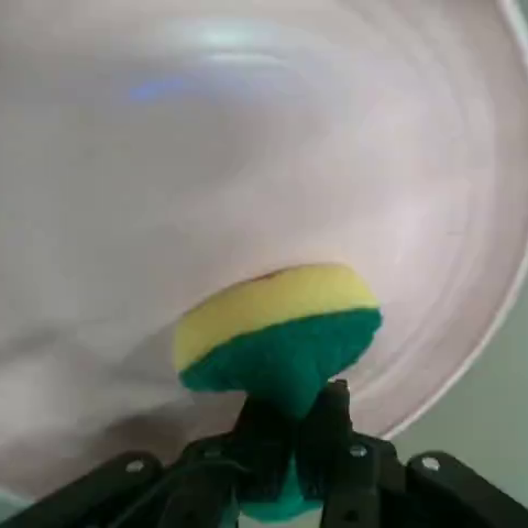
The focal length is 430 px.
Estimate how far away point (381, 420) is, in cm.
17.6
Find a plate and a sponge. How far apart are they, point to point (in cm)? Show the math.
Plate: pixel (173, 151), depth ≈ 12.0 cm
Sponge: pixel (277, 332), depth ≈ 13.8 cm
Gap in the image plane ≈ 6.1 cm
Depth gap = 13.8 - 12.0 = 1.8 cm
Distance = sqrt(gap in the image plane^2 + depth gap^2) = sqrt(6.1^2 + 1.8^2) = 6.4 cm
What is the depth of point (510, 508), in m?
0.083
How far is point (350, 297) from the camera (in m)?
0.151
